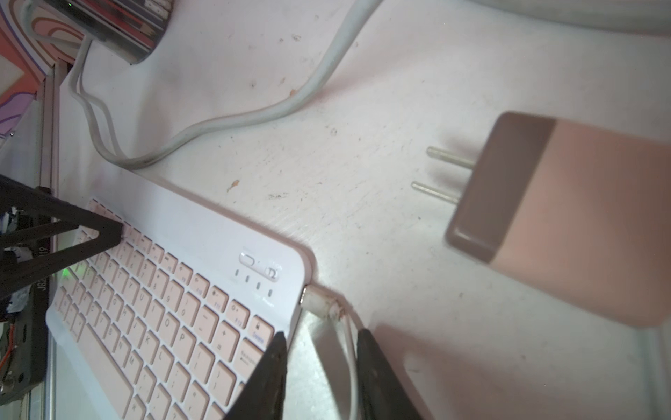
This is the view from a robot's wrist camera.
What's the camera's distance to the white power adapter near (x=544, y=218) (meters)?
0.060 m
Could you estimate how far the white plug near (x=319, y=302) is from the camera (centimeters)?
10.2 cm
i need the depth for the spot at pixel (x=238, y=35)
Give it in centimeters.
16.8 cm
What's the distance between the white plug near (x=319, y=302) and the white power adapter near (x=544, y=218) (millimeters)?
81 mm
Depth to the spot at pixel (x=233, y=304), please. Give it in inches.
5.0 in
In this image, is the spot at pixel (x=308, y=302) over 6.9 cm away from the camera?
yes
